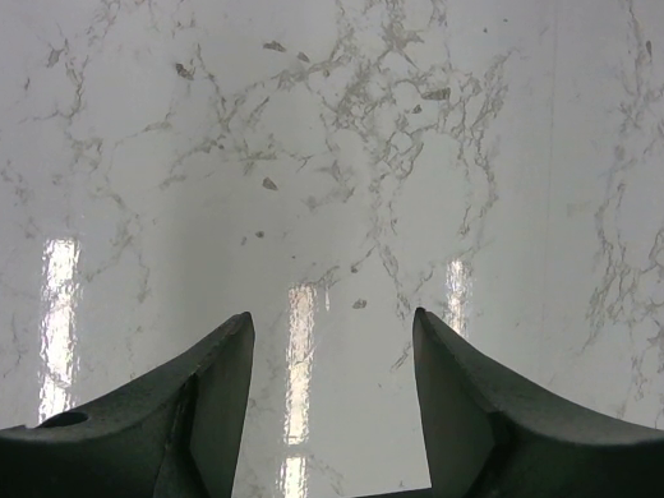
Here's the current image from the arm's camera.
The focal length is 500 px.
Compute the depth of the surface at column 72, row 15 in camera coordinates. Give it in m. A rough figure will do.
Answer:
0.29 m
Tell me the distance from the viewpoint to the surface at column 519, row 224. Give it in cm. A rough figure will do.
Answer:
40 cm
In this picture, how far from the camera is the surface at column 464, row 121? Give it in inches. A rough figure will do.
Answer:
15 in
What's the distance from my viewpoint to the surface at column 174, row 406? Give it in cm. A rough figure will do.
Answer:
8 cm
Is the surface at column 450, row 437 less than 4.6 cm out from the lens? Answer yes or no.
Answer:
No
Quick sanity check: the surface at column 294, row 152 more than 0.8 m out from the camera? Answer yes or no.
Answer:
No
